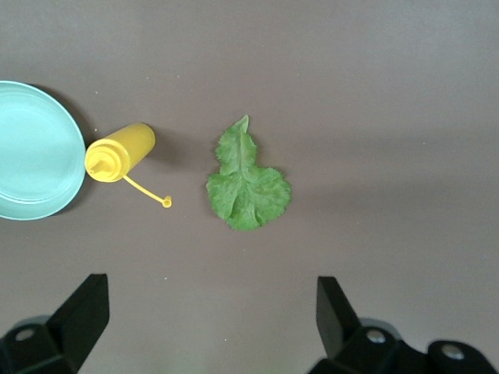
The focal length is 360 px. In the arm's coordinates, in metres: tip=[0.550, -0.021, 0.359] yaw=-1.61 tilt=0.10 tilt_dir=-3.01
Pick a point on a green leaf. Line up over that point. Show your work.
Green leaf: pixel (250, 195)
Spot straight below the gripper: (225, 145)
Gap right in the picture ≈ 0.035 m
Gap up in the picture ≈ -0.074 m
Picture right, in the arm's axes = (cos(yaw), sin(yaw)) = (cos(-1.61), sin(-1.61)) = (-0.039, -0.999)
Picture up, in the arm's axes = (-sin(yaw), cos(yaw)) = (0.999, -0.039)
Move = gap right · picture right + gap up · picture up = 0.035 · (-0.039, -0.999) + (-0.074) · (0.999, -0.039) = (-0.075, -0.032) m
New position = tip + move = (0.550, -0.021) + (-0.075, -0.032) = (0.475, -0.053) m
Distance to move = √((-0.075)² + (-0.032)²) = 0.082 m
Lined up before moving (within 0.02 m)? 0.082 ≥ 0.02, so no
